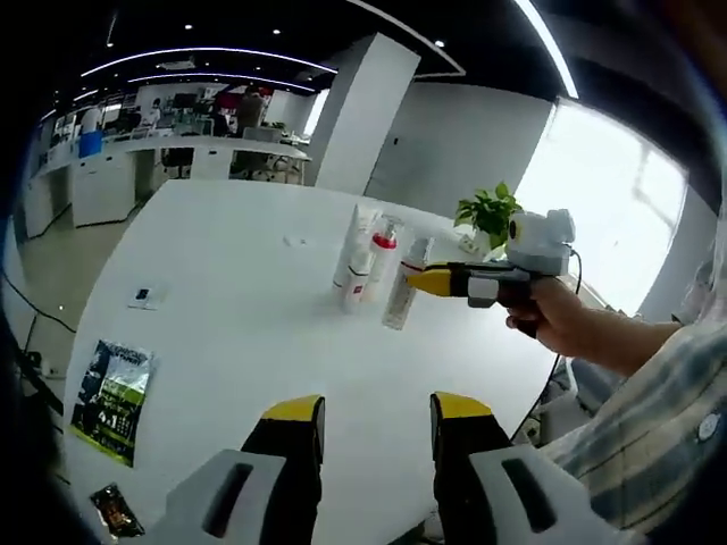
<question>From where the camera stands, is the green potted plant located at (x=487, y=212) or point (x=251, y=106) closer? Answer in JSON.</question>
<answer>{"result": "green potted plant located at (x=487, y=212)"}</answer>
<question>Is the round white counter located at (x=216, y=296) nearer to the camera than the red-collared pump bottle located at (x=379, y=257), or the other way round? Answer in JSON.</question>
<answer>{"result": "round white counter"}</answer>
<question>between point (x=278, y=419) and point (x=502, y=403) which is further from camera
Answer in JSON.</question>
<answer>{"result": "point (x=502, y=403)"}</answer>
<question>Are the camera and the white tube located at (x=348, y=251) more than 32 in apart? Answer in JSON.</question>
<answer>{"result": false}</answer>
<question>Point (x=426, y=318) is how far from the camera in inches? Answer in JSON.</question>
<answer>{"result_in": 19.2}</answer>
<question>Tell me the distance between the camera and point (x=349, y=428). Give it in inches. Answer in JSON.</question>
<answer>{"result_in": 9.6}</answer>
<question>In this picture, how far from the camera is point (x=264, y=223) in inches? Answer in JSON.</question>
<answer>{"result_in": 22.9}</answer>
